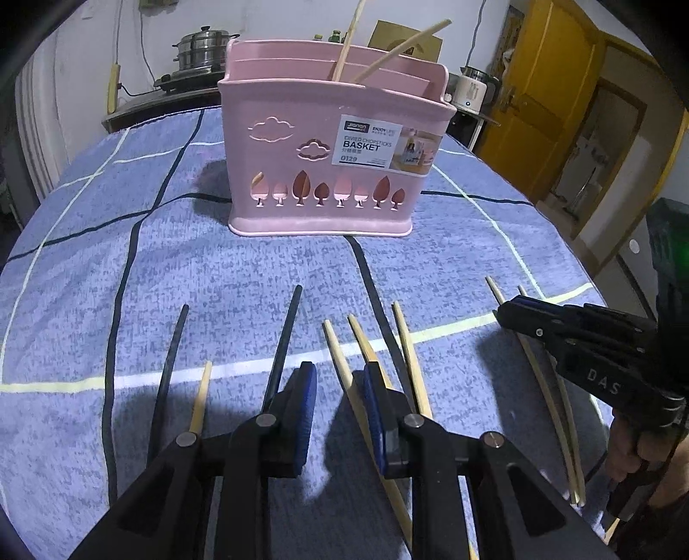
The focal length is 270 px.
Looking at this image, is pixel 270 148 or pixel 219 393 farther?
pixel 270 148

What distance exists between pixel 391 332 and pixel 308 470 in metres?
0.087

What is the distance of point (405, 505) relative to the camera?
3.69 inches

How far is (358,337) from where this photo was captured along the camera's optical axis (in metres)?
0.144

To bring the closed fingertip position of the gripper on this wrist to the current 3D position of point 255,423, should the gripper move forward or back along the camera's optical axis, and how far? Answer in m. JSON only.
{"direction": "back", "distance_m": 0.054}

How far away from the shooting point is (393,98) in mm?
115

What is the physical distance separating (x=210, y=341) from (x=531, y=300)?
211 millimetres

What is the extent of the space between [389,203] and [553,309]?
141 millimetres

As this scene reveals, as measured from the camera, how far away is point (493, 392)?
135 millimetres

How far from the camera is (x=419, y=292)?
0.171 meters

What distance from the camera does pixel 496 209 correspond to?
27.2cm

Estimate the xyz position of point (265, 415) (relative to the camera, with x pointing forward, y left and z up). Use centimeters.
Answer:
(8.0, 2.6, -3.8)

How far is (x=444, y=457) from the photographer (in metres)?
0.060

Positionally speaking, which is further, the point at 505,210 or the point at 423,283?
the point at 505,210

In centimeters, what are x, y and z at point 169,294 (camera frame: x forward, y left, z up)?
(13.7, 10.5, 0.4)

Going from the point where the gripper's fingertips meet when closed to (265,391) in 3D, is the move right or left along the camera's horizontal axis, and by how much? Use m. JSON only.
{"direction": "left", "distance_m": 0.036}

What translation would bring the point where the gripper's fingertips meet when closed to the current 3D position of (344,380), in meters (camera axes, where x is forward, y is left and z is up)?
(-0.003, -0.002, -0.005)

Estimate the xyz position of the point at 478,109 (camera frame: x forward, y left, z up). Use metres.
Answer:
(0.894, -0.657, 0.922)

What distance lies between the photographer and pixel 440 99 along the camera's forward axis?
13.9cm

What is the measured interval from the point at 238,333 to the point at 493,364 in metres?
0.155

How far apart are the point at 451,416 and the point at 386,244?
0.127m

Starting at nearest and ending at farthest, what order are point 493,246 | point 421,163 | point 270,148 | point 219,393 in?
point 219,393 → point 270,148 → point 421,163 → point 493,246

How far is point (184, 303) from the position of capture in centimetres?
13.7

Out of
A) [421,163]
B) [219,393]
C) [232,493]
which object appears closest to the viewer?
[232,493]

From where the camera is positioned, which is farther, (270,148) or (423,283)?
(423,283)

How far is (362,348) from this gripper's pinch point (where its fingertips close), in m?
0.018
